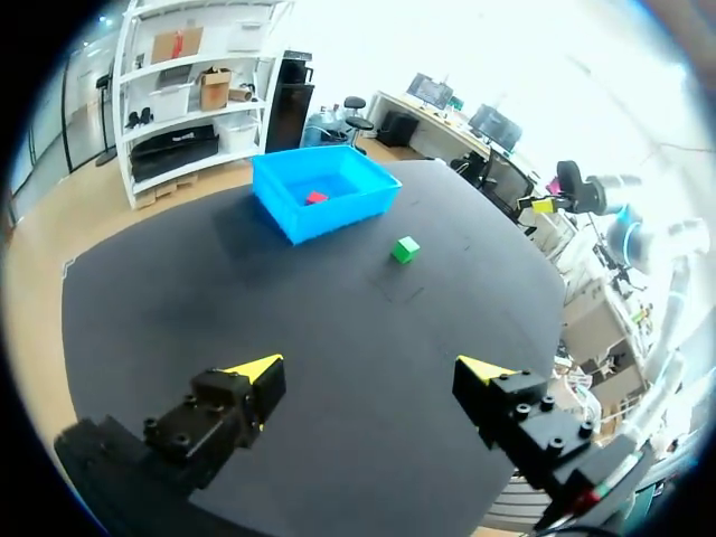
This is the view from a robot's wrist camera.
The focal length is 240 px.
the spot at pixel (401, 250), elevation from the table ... 1.9 cm
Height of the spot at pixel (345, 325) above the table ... 0.0 cm
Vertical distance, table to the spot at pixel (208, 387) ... 16.7 cm
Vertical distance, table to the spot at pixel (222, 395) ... 16.8 cm
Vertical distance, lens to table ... 25.8 cm
